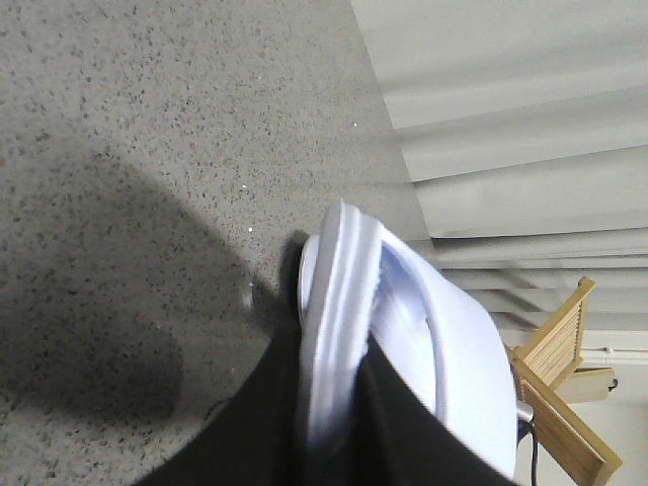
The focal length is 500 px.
> Which sits closer to the camera, pixel (54, 183) or pixel (148, 353), in this frame? Reply in plain English.
Pixel (54, 183) sits closer.
> Check if pixel (266, 160) is closer to camera than pixel (37, 195). (yes/no)
No.
> Tell me how far into the scene pixel (27, 382) sits, measured from the camera. (in centimeters) No need to be exact. Reply in plain English.
It's 17 cm away.
